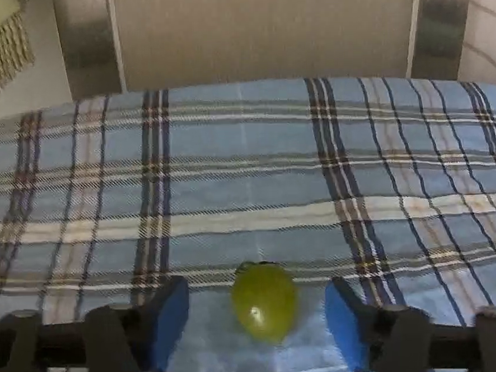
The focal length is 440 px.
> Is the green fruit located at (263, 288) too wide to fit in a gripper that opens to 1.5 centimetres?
Yes.
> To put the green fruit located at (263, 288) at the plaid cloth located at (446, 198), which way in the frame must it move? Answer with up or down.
Up.
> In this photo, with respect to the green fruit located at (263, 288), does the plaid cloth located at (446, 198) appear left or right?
Right.
